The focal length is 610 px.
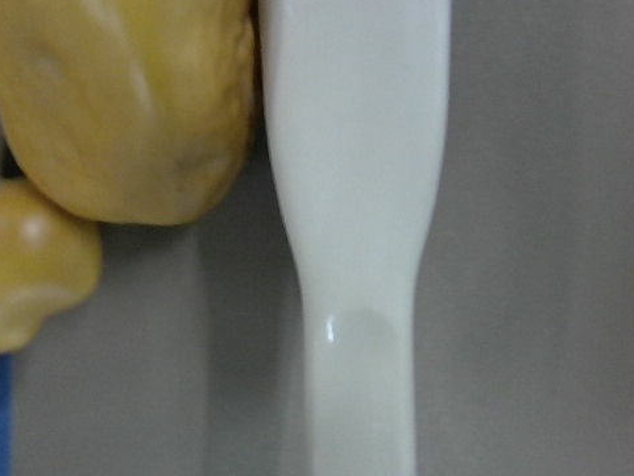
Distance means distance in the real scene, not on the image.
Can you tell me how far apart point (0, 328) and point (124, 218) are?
45 millimetres

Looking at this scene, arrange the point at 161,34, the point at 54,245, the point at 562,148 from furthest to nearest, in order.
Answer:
1. the point at 562,148
2. the point at 54,245
3. the point at 161,34

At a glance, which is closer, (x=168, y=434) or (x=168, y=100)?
(x=168, y=100)

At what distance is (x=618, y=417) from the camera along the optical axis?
0.20 metres

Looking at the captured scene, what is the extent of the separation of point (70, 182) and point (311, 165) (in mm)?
57

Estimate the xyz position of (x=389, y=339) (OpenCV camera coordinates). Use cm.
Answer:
(1.5, 2.1, 12.7)

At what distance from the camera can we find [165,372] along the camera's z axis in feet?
0.61

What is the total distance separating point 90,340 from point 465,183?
121 mm

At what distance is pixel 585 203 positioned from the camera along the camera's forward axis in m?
0.19

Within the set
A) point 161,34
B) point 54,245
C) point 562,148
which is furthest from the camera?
point 562,148

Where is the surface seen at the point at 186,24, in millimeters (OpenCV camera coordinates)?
(-25, -42, 116)

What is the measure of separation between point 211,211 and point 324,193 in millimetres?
62

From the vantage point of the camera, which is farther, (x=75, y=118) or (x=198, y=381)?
(x=198, y=381)

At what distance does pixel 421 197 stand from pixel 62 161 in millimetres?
79

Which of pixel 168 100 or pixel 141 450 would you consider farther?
pixel 141 450

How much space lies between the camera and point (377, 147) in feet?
0.40

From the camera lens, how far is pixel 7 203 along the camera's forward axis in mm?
148

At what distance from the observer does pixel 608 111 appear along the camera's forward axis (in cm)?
18.0

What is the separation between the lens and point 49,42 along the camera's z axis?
0.386 ft

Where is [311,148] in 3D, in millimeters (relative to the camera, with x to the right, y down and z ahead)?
(-1, -18, 121)

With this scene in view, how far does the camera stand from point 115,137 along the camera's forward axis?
12.5 centimetres

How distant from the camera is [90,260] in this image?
6.21 inches

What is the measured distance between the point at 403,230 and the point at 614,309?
10.7cm
